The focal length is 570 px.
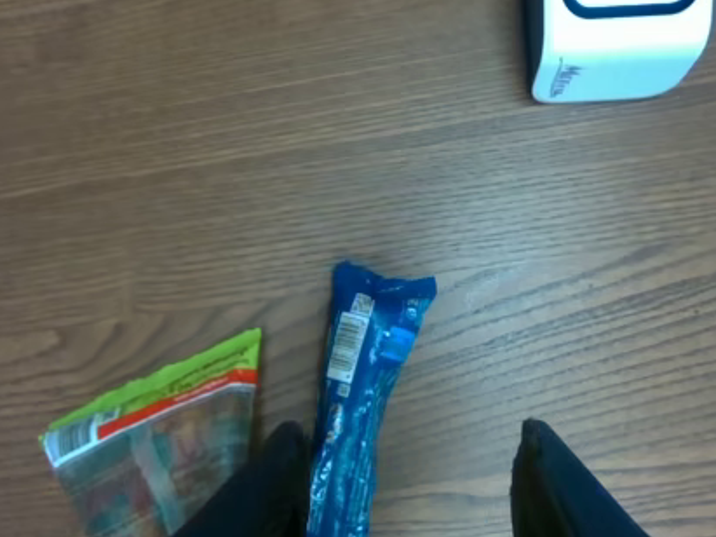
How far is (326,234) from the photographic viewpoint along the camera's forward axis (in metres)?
0.35

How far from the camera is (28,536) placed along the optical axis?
1.160 ft

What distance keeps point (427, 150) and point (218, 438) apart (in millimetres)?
203

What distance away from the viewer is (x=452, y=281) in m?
0.34

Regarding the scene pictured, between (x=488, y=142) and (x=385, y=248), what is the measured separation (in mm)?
92

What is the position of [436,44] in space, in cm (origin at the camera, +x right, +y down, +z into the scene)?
(5.0, -14.3, 35.5)

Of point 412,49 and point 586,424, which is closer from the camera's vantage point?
point 586,424

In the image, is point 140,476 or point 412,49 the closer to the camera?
point 140,476

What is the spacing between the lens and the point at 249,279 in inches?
13.93

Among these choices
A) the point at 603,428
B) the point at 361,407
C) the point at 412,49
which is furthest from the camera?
the point at 412,49

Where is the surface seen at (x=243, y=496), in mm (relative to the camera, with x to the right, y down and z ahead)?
(-14, 28, 71)

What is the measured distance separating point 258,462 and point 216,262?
28.8 centimetres

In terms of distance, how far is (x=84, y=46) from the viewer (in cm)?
37.9

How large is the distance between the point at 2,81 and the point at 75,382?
0.664 feet

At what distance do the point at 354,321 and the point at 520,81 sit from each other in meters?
0.18

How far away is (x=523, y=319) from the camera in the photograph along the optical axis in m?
0.34

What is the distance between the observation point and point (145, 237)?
363 millimetres

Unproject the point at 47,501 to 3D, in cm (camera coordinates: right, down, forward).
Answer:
(-18.4, 13.9, 35.4)

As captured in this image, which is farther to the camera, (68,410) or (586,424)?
(68,410)

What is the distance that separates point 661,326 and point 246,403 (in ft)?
0.80

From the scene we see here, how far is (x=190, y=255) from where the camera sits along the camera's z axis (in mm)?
359

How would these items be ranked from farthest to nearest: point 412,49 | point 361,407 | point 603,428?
point 412,49 > point 603,428 > point 361,407

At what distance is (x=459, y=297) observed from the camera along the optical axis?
34.0 cm
